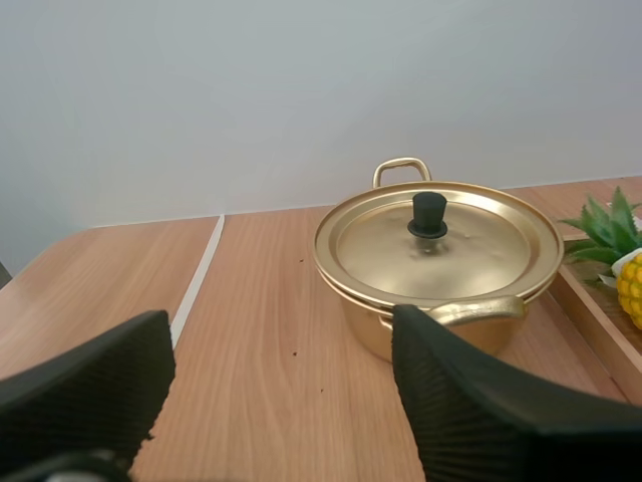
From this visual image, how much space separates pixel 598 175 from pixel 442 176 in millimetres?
192

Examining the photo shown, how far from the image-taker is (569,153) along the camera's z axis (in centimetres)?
46.1

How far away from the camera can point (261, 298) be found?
0.36 meters

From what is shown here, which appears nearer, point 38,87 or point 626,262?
point 626,262

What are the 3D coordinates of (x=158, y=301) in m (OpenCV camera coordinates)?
(-0.160, 0.059, 0.368)

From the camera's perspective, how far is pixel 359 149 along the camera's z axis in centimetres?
46.0

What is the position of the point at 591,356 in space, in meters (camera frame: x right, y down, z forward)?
(0.180, 0.080, 0.264)

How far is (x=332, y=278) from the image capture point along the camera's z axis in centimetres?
25.3

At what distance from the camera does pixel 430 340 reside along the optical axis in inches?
3.54

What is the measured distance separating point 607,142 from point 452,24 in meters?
0.24

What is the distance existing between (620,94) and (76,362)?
54.3 centimetres

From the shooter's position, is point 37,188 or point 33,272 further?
point 37,188

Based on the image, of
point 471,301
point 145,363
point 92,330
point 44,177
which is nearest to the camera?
point 145,363

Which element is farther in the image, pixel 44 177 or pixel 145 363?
pixel 44 177

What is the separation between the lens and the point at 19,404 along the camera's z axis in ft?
0.21

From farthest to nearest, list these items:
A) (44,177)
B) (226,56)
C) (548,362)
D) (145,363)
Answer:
(44,177)
(226,56)
(548,362)
(145,363)

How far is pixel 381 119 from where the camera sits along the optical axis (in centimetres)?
44.1

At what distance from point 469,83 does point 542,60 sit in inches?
2.98

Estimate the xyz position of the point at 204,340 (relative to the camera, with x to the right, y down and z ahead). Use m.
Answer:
(-0.101, 0.082, 0.317)

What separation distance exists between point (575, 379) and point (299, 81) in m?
0.36

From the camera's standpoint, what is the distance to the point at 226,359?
297mm

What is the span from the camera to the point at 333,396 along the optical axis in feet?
0.85

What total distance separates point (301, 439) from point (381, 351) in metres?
0.08
